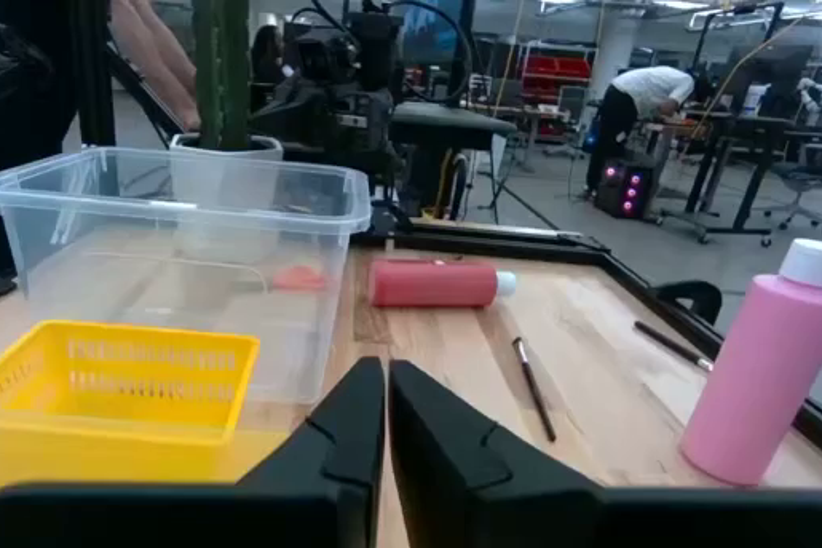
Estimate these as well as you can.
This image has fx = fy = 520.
Nudging the pink bottle at (792, 317) so it sits further from the image's vertical centre line means moving it which way, left or right?
Right.

Facing the camera, which way do I nudge the red bottle at (409, 281) so it gets nearer the pink bottle at (792, 317), my left or right?
Left.

For 'the gripper does not have the red bottle at (409, 281) on its ___ side' to be inaccurate in the camera view, which word goes in the blank, right or left?
Right.

